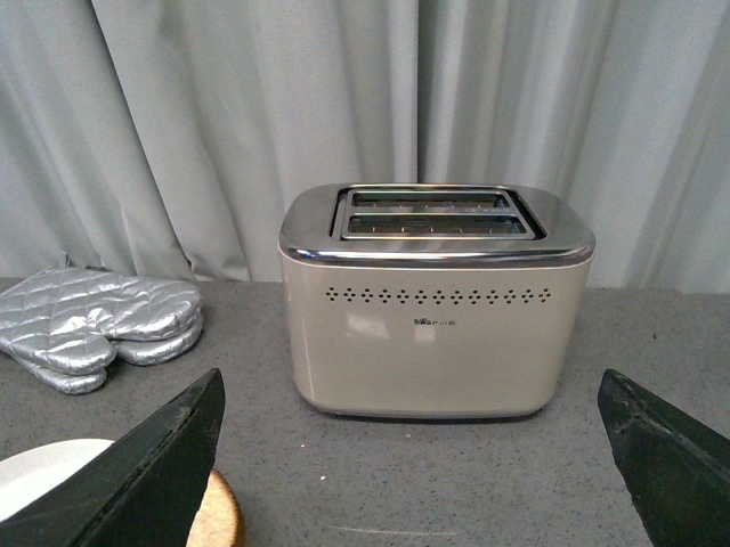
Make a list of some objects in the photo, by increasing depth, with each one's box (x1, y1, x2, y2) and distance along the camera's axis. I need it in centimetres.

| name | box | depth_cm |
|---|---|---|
| bread slice | [187, 470, 244, 547] | 30.9 |
| beige toaster | [279, 185, 595, 418] | 34.1 |
| white plate | [0, 439, 113, 522] | 35.9 |
| silver oven mitt | [10, 312, 203, 394] | 48.5 |
| silver oven mitt | [0, 267, 202, 378] | 49.9 |
| white curtain | [0, 0, 730, 292] | 51.4 |

